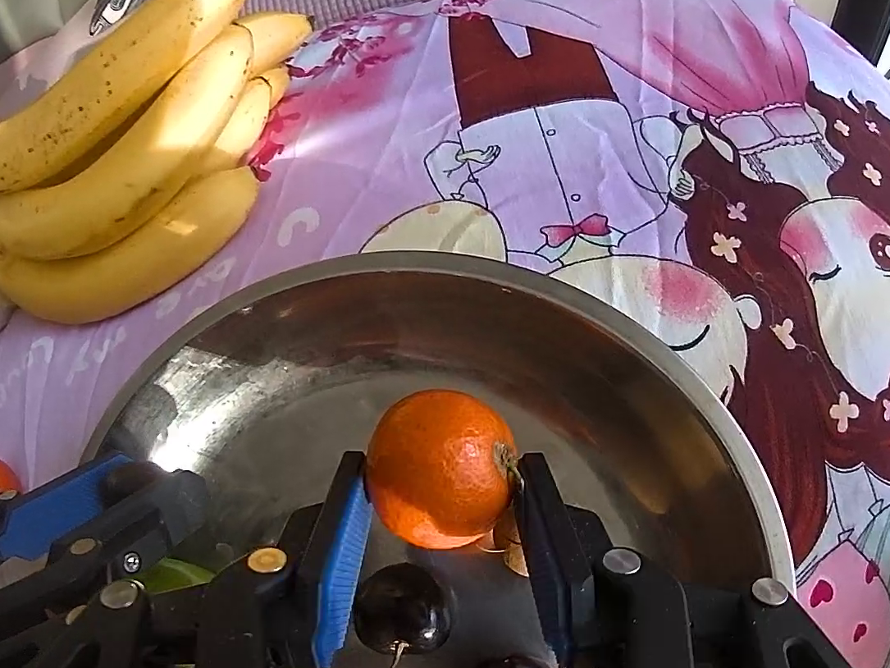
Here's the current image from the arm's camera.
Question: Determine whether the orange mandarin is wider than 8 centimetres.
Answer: no

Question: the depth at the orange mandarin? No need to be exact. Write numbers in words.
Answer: ten centimetres

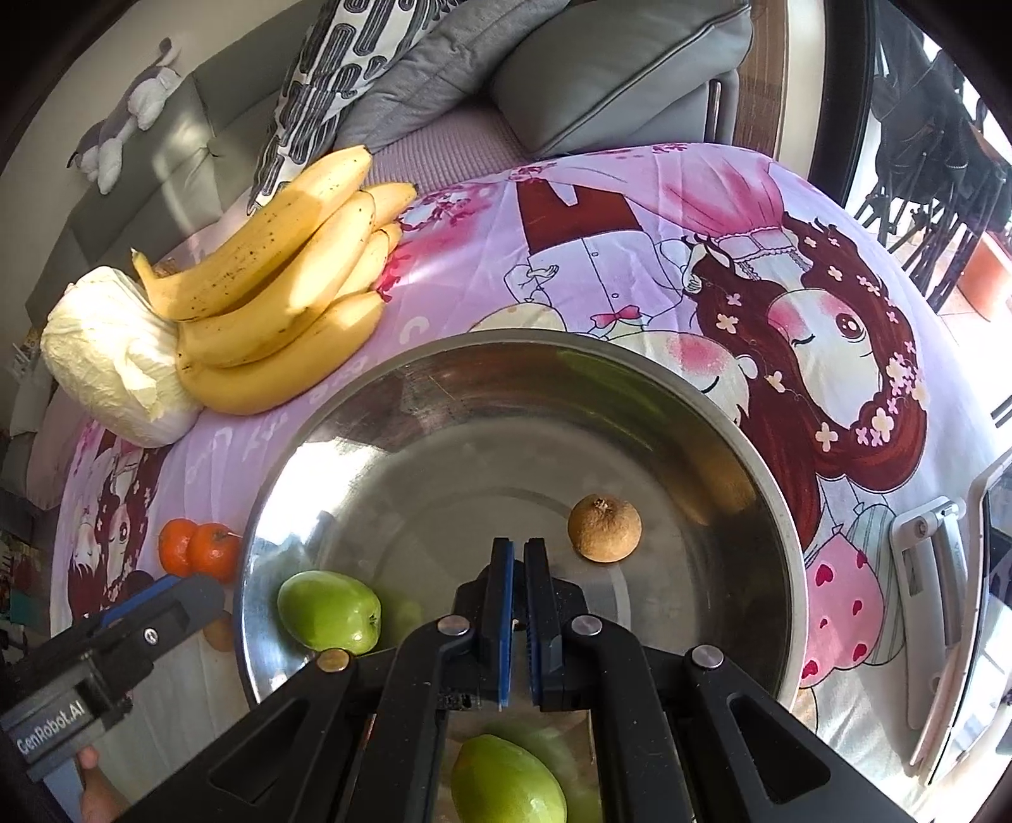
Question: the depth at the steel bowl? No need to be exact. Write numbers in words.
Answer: seventeen centimetres

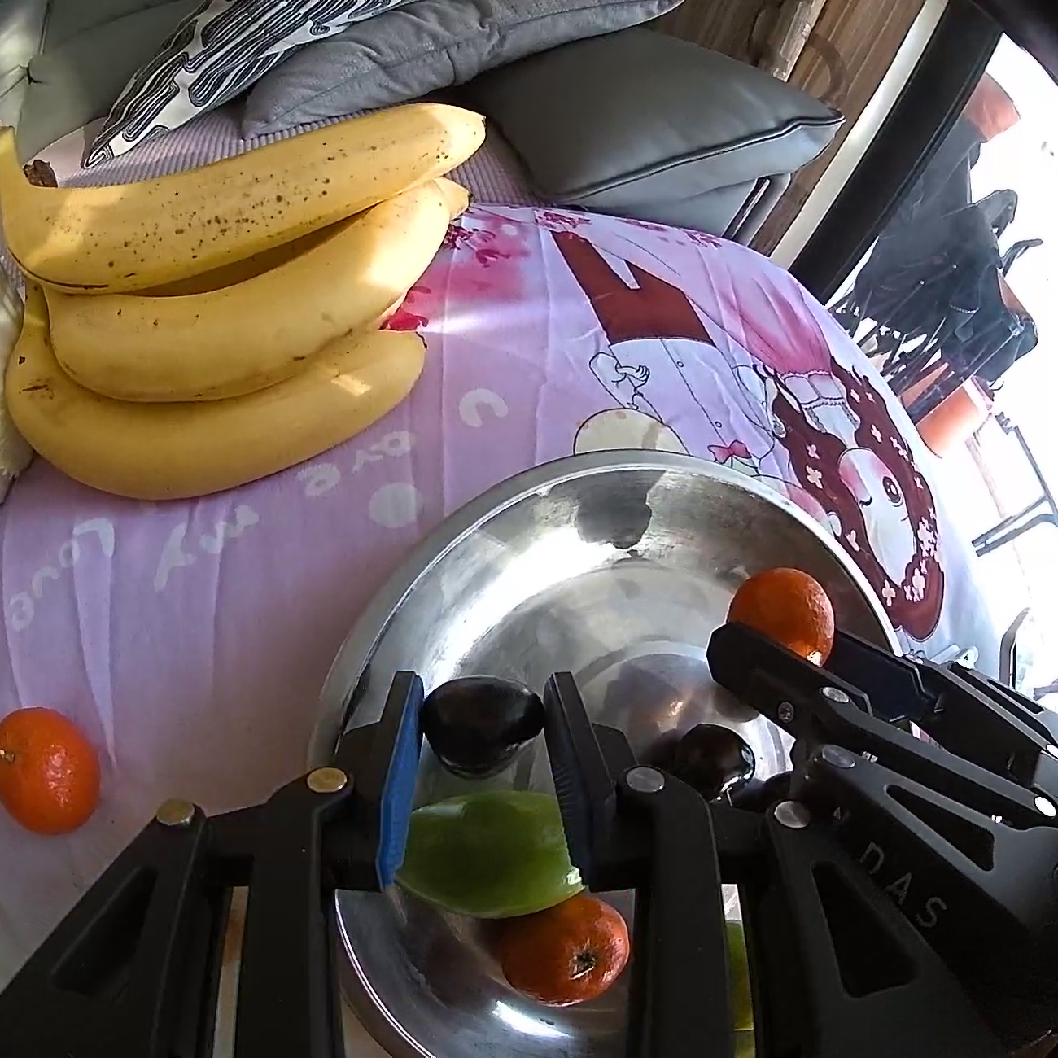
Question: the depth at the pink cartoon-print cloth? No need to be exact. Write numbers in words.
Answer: fifteen centimetres

